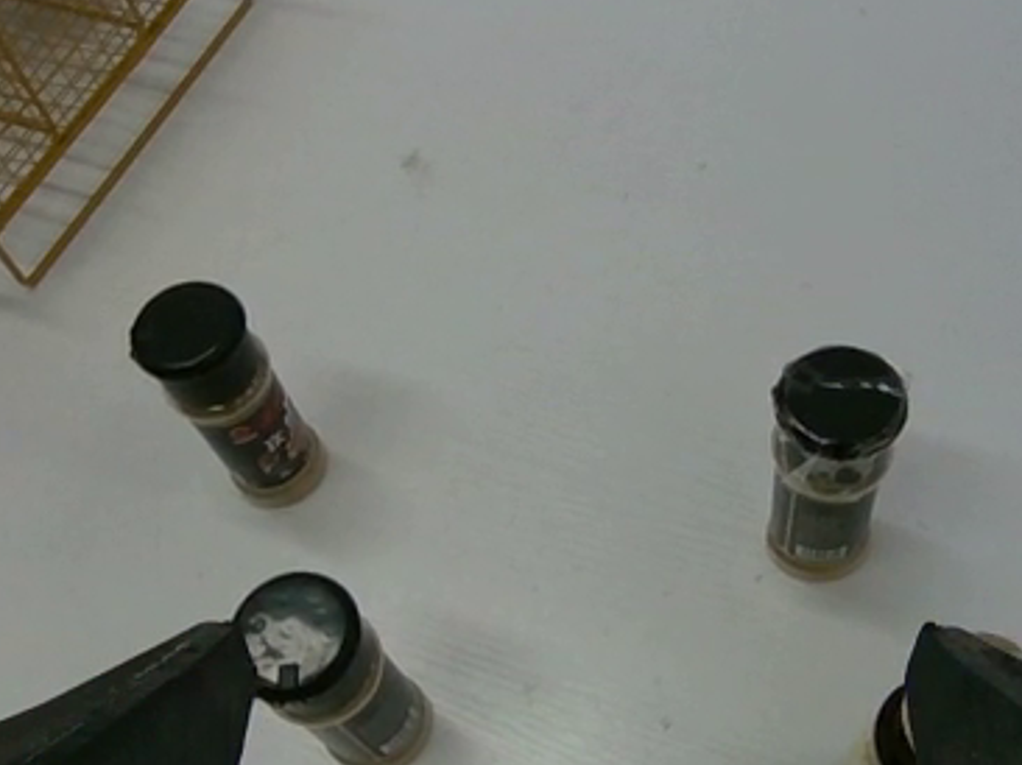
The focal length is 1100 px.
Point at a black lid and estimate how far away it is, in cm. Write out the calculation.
Position in the image: (839, 397)
Edge pixels: (774, 402), (906, 402)
Size in the image = 906 - 774 = 132 px
True size ≈ 4.0 cm
Distance = focal length · true size / size in the image = 1100 · 4.0 / 132 = 33.3 cm
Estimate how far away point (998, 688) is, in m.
0.115
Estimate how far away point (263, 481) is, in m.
0.445
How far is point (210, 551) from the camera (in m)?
0.456
